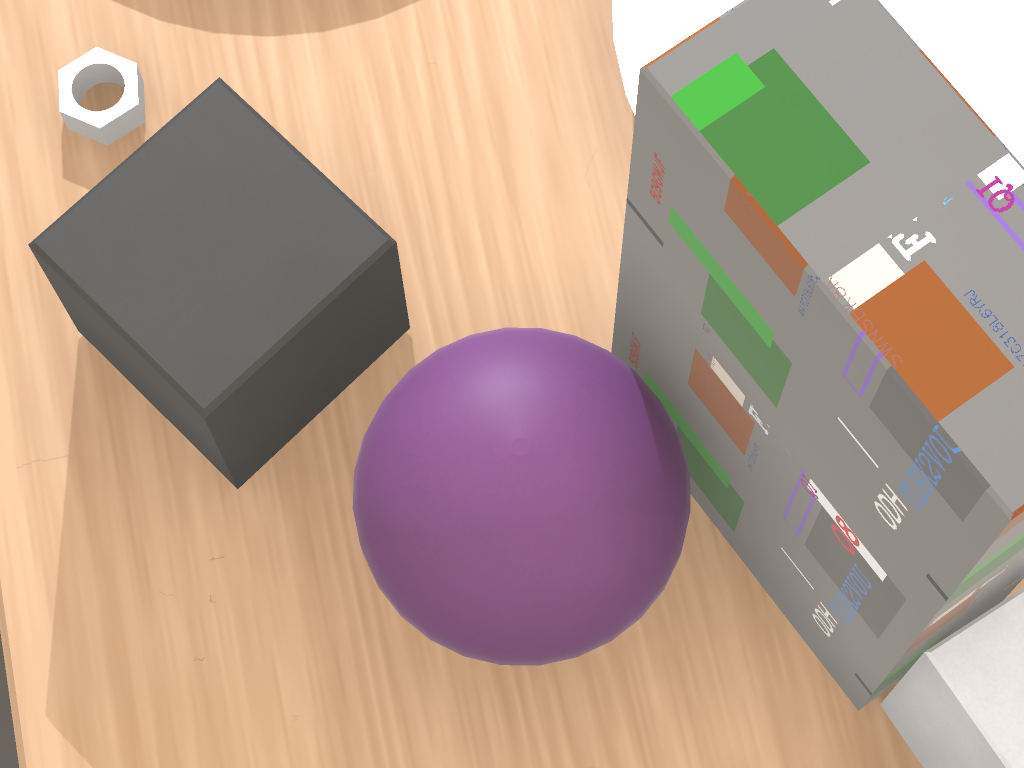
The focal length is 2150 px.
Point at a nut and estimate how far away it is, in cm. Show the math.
Location: (91, 75)
Opposite edges: (63, 119), (139, 72)
Size in pixels = sqrt((139 - 63)^2 + (119 - 72)^2) = 89 px
Physical size: about 2.2 cm
Depth = focal length * physical size / size in pixels = 2150 * 2.2 / 89 = 53.1 cm
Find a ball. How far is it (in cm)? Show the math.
Location: (521, 496)
Opposite edges: (353, 496), (689, 496)
Size in pixels = 689 - 353 = 336 px
Physical size: about 7.0 cm
Depth = focal length * physical size / size in pixels = 2150 * 7.0 / 336 = 44.8 cm
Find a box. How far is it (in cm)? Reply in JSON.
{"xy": [834, 322], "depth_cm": 34.5}
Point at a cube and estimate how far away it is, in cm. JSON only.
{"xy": [227, 280], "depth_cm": 45.9}
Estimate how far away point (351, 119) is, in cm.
53.3
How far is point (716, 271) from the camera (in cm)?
38.3
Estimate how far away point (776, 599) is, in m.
0.488
